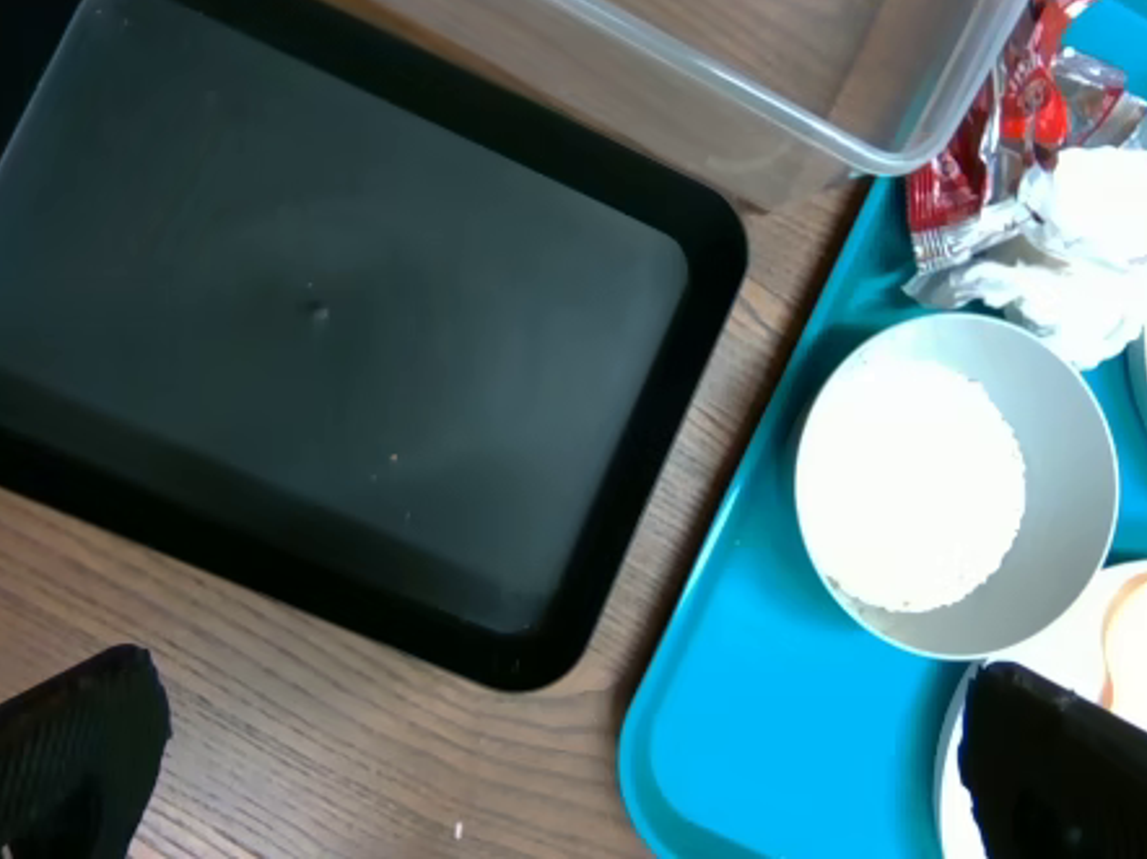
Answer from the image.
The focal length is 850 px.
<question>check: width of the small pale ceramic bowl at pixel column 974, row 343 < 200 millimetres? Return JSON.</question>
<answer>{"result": true}</answer>
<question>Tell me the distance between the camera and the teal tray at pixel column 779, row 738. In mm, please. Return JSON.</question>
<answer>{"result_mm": 328}</answer>
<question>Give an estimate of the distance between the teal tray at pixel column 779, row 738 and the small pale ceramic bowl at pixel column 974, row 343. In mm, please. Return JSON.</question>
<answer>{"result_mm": 168}</answer>
